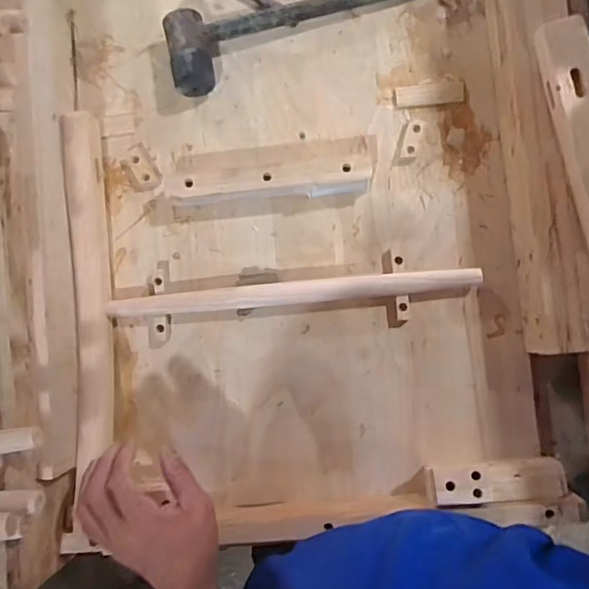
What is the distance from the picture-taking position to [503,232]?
2.012 feet

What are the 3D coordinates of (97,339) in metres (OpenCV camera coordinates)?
(-0.215, 0.049, 0.600)

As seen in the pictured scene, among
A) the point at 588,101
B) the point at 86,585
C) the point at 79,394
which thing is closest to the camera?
the point at 588,101

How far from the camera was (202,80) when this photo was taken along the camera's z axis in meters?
0.615

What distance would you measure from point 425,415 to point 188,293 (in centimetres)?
29.9

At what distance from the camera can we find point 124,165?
0.647 m

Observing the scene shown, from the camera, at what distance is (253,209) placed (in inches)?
24.90

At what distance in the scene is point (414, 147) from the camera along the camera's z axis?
618mm

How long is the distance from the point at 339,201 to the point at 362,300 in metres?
0.117

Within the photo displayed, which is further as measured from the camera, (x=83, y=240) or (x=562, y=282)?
(x=83, y=240)

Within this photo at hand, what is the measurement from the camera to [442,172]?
62.5 centimetres

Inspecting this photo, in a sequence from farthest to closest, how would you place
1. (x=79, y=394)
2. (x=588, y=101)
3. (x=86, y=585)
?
(x=86, y=585) > (x=79, y=394) > (x=588, y=101)

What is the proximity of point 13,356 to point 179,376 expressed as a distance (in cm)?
17.9

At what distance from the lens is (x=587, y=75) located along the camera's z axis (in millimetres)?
513

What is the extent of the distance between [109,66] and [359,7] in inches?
11.97

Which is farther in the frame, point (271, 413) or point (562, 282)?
point (271, 413)

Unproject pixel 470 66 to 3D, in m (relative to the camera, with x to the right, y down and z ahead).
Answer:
(0.201, -0.261, 0.626)

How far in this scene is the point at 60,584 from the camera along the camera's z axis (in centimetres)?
128.7

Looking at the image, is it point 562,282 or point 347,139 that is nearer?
point 562,282

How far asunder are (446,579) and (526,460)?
10.13 inches

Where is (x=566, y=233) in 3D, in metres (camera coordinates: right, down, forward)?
(0.269, -0.060, 0.541)

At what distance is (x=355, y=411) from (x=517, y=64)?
1.318 ft

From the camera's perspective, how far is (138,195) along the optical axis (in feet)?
2.107
